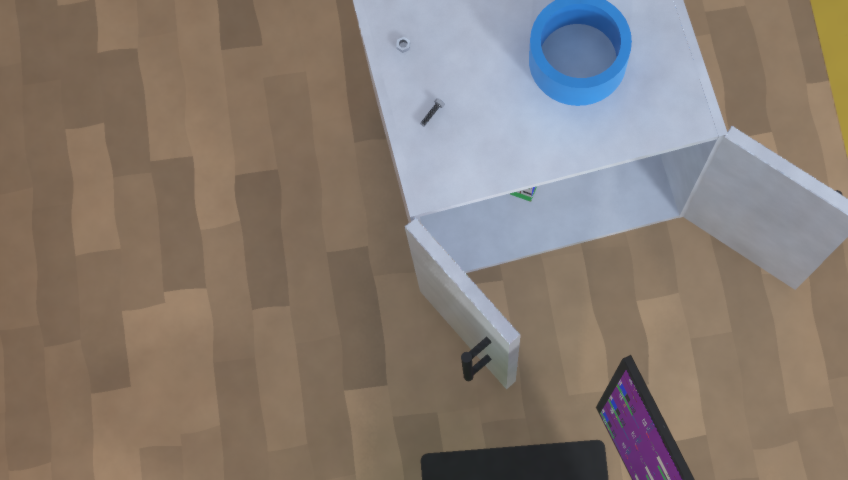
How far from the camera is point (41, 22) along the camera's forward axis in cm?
170.2

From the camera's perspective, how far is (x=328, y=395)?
1.566m

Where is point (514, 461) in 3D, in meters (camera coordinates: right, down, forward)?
(0.102, 0.250, 1.537)

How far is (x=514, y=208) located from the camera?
1602 mm

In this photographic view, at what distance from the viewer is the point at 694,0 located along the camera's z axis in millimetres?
1667

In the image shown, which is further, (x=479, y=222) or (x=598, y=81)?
(x=479, y=222)

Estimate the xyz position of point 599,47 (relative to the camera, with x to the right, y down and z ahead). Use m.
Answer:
(0.173, -0.190, 1.344)

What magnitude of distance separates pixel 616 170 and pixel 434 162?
358 millimetres

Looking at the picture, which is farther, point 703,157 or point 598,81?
point 703,157

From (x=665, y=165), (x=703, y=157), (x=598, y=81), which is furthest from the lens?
(x=665, y=165)

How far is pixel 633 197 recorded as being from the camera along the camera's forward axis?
1598 mm

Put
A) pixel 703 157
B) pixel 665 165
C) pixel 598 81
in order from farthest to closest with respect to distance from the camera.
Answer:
pixel 665 165 → pixel 703 157 → pixel 598 81

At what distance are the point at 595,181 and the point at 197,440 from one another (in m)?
0.551

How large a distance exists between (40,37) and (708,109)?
0.850 m

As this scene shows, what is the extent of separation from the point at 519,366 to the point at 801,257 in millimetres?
337

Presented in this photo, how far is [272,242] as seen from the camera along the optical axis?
5.300ft

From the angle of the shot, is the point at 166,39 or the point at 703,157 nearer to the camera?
the point at 703,157

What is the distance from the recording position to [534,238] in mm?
1592

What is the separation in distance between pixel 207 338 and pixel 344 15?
1.416 ft

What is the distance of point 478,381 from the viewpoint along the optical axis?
1562 mm

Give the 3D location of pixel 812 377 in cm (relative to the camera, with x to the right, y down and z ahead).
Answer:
(44.0, 15.6, 154.5)

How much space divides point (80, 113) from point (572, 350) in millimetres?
663

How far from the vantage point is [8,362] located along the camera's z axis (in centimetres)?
159.5
